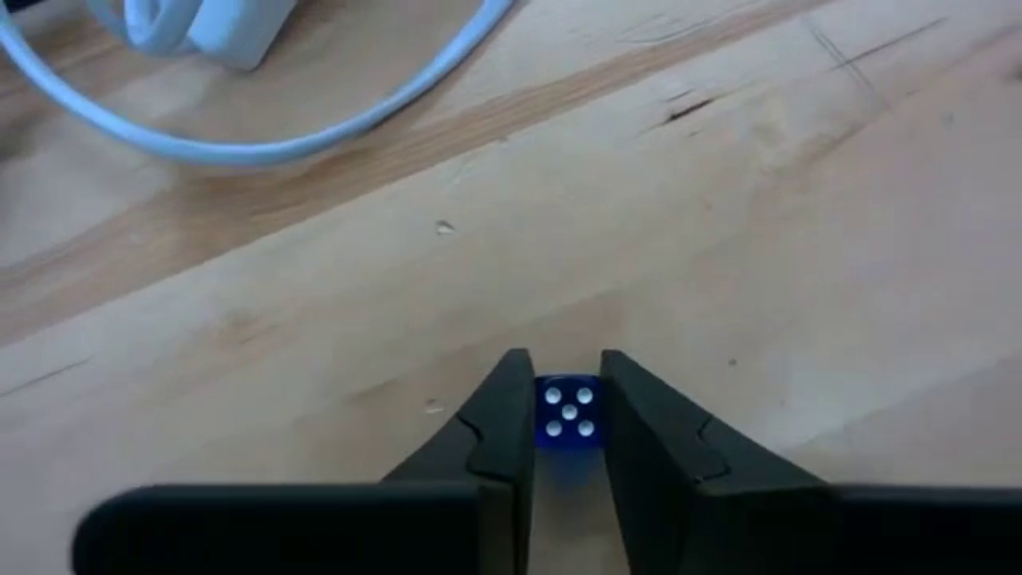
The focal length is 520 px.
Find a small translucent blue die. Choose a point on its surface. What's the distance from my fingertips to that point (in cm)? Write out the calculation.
Where the fingertips would meet: at (562, 382), depth ≈ 11.0 cm
Small translucent blue die: at (569, 425), depth ≈ 9.3 cm
Forward = object depth - fingertip depth = 9.3 - 11.0 = -1.7 cm
Right of the fingertips ≈ 0.0 cm
Down from the fingertips ≈ 0.5 cm
Distance = √(forward² + right² + down²) = √((-1.7)² + 0.0² + 0.5²) = 1.8 cm
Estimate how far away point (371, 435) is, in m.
0.10
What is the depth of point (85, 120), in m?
0.12
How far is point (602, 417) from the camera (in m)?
0.09
